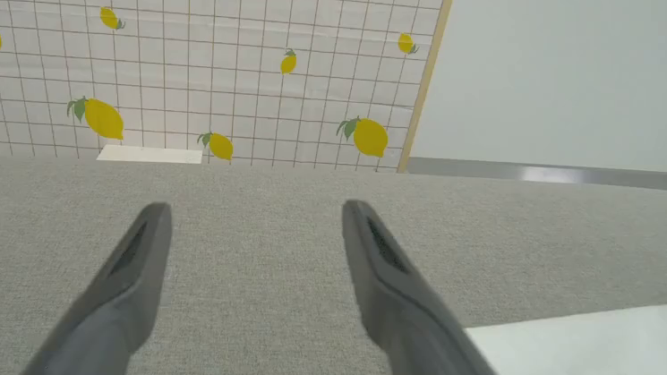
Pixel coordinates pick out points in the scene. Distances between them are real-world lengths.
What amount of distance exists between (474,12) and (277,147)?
0.568 metres

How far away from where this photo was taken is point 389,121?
1020mm

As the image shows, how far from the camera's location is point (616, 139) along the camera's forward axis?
1.389 meters

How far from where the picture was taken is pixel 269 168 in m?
0.475

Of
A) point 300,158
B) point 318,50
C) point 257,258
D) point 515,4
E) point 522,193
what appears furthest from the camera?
point 515,4

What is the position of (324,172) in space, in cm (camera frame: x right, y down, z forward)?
(-1.1, -1.7, 48.6)

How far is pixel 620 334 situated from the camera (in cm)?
33.0

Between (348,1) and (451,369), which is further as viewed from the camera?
(348,1)

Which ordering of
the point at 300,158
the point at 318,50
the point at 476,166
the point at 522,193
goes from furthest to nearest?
the point at 476,166
the point at 300,158
the point at 318,50
the point at 522,193

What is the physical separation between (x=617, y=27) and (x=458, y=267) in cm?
113.5

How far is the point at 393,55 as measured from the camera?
94.4cm

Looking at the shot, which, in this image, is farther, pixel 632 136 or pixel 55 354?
pixel 632 136

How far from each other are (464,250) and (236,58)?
2.158 feet

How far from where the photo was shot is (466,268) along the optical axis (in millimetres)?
365

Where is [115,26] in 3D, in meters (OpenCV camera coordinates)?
(-0.424, -0.319, 0.791)

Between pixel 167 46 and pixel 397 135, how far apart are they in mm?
540

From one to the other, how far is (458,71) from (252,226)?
96.0cm

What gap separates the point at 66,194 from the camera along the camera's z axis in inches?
13.98

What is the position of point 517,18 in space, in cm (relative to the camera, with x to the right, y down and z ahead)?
(43.2, -40.6, 114.7)

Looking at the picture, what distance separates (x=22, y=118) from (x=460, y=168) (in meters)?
1.143

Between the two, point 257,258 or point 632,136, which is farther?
point 632,136

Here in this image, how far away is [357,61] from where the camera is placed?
935mm

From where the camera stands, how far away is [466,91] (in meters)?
1.215
